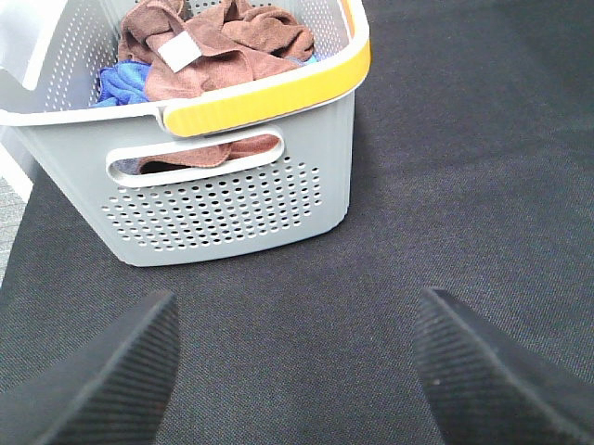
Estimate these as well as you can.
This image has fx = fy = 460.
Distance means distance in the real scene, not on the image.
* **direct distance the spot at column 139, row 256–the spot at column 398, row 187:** 26.0 centimeters.
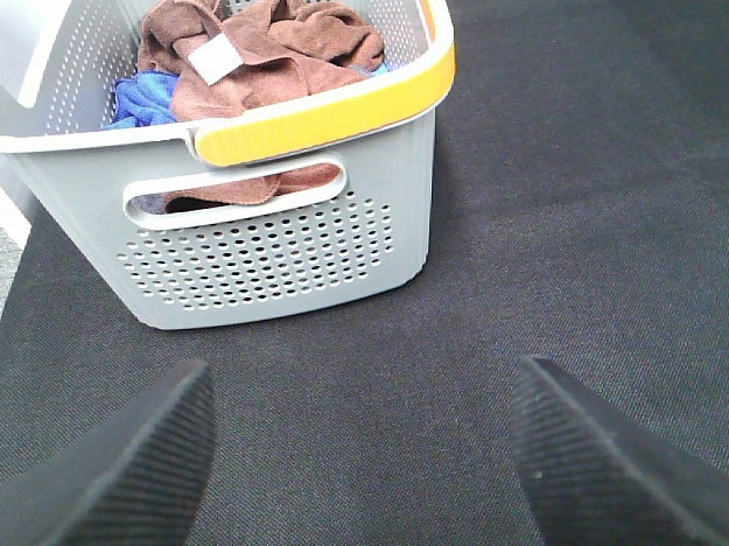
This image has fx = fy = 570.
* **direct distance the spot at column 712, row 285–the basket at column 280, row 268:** 30.8 centimeters.
